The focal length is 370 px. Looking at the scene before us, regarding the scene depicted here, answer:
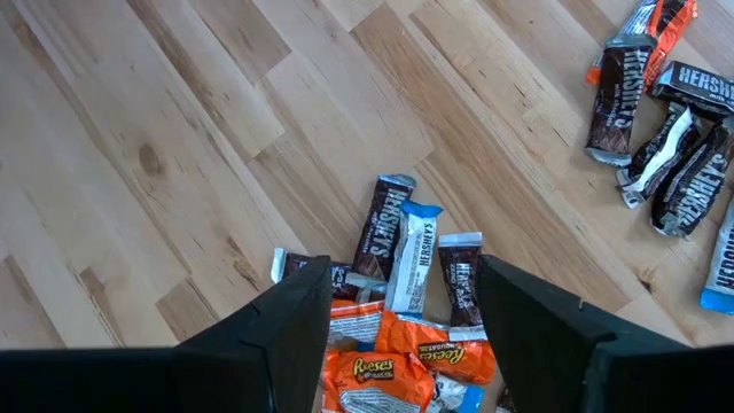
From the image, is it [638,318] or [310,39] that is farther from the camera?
[310,39]

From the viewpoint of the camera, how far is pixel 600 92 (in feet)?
0.87

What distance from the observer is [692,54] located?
26.3 centimetres

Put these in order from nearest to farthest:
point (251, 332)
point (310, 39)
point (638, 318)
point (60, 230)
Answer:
point (251, 332), point (638, 318), point (310, 39), point (60, 230)

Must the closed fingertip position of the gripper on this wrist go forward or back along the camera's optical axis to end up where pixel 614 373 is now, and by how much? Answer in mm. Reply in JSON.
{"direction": "back", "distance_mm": 55}

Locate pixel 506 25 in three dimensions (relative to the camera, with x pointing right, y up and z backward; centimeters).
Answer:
(10.1, 13.9, -28.2)

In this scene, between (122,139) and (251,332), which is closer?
(251,332)

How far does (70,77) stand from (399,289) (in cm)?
35.0

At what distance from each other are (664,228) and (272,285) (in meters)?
0.29

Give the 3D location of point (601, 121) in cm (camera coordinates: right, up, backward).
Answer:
(16.1, 6.2, -26.2)

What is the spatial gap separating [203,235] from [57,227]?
0.14 metres

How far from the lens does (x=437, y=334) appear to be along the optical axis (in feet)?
0.85

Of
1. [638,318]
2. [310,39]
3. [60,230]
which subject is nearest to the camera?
[638,318]

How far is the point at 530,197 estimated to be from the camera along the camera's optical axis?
0.894 ft

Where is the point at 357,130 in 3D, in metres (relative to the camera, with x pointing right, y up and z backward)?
(-0.013, 0.061, -0.294)

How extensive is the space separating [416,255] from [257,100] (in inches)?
7.15

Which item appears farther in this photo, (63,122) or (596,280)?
(63,122)

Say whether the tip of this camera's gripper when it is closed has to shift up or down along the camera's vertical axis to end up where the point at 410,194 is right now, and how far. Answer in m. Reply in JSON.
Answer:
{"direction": "up", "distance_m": 0.029}

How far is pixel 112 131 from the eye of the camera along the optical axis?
0.33 metres

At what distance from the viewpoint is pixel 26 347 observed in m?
0.32

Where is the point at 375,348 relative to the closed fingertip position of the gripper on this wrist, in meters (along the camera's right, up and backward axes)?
(-0.009, -0.080, -0.153)

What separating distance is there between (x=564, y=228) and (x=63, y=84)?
44.4cm

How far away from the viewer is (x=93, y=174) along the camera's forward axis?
325mm

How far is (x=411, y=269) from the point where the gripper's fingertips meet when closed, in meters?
0.16

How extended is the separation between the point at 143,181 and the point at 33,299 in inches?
5.76

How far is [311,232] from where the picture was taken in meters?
0.29

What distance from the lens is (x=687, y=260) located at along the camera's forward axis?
0.26 m
